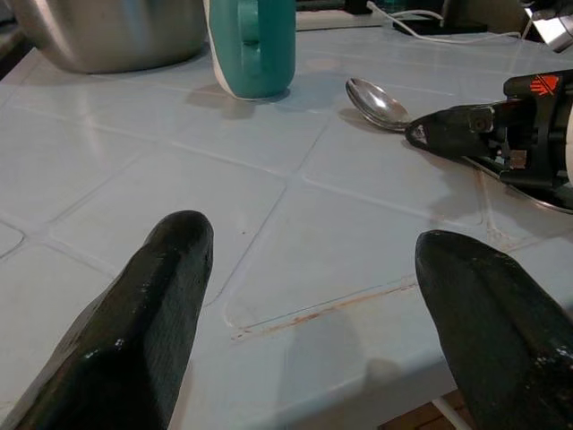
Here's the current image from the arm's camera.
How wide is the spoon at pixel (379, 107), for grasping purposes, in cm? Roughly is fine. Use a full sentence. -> The real-world width of the spoon at pixel (379, 107) is close to 3 centimetres.
